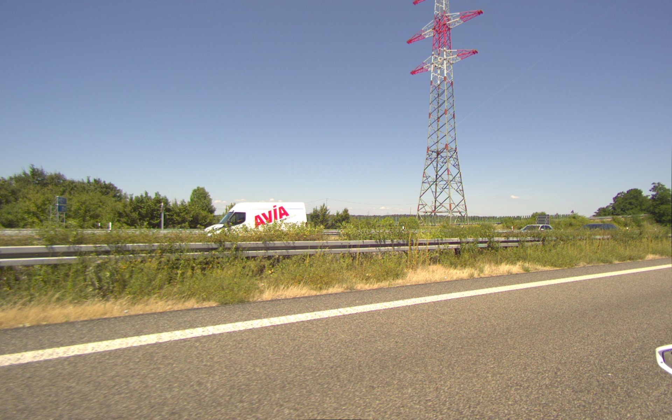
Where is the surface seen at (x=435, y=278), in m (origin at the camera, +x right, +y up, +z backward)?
(2.25, -1.46, -7.94)

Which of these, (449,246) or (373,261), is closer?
(373,261)

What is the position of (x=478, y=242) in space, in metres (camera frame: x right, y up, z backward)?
(4.63, -0.95, -11.41)

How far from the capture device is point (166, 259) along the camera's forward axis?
6616 millimetres

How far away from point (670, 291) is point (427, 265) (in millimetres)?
4873

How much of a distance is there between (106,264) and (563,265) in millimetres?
11517

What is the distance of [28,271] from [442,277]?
8.10 metres

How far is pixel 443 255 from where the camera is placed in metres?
10.3

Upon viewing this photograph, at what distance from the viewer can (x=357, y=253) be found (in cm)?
927

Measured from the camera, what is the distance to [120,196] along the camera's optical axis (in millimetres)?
39262

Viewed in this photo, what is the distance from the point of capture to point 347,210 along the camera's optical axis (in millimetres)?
52828

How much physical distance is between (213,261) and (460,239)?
7485 millimetres

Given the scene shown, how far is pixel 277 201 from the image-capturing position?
67.1 ft

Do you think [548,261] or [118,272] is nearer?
[118,272]

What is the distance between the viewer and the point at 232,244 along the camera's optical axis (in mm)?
7142

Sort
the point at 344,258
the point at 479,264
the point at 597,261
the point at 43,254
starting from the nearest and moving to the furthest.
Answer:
the point at 43,254 → the point at 344,258 → the point at 479,264 → the point at 597,261

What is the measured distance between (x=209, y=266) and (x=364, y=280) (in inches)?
123

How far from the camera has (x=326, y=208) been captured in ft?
72.1

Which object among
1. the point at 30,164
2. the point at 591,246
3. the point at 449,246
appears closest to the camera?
the point at 449,246

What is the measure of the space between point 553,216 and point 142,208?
78.2 meters

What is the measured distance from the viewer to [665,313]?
5.40m

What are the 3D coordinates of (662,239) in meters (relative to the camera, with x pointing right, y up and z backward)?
(15.94, -1.30, -16.96)

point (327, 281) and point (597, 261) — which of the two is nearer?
point (327, 281)
